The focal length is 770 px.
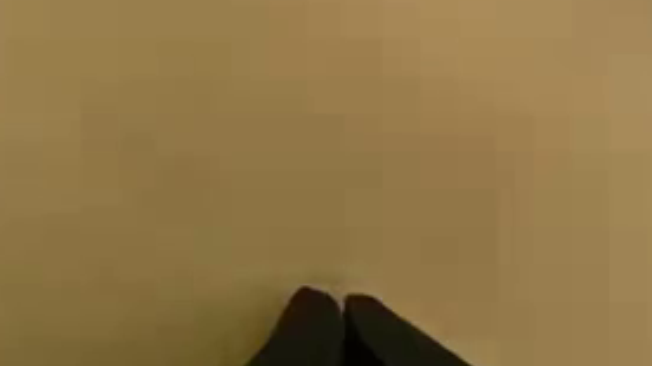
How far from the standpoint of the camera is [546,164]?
131mm

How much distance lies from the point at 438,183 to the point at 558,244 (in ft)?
0.079

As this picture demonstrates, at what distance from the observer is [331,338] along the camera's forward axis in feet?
0.291

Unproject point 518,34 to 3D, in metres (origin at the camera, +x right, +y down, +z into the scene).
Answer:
(0.032, -0.025, 0.133)

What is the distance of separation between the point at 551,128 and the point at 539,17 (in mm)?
20

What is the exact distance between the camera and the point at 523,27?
0.133 metres

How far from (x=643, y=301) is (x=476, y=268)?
0.034m

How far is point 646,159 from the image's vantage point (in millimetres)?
139

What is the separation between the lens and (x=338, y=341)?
0.089 metres

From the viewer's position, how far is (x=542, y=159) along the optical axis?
13.1cm

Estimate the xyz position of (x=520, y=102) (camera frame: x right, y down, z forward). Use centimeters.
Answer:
(3.2, -1.3, 13.1)

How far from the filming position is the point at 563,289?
129mm

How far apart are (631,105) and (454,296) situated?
1.93 inches

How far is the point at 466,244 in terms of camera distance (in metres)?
0.123

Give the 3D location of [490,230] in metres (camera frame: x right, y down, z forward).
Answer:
(0.026, 0.008, 0.125)

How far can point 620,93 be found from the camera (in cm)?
13.9
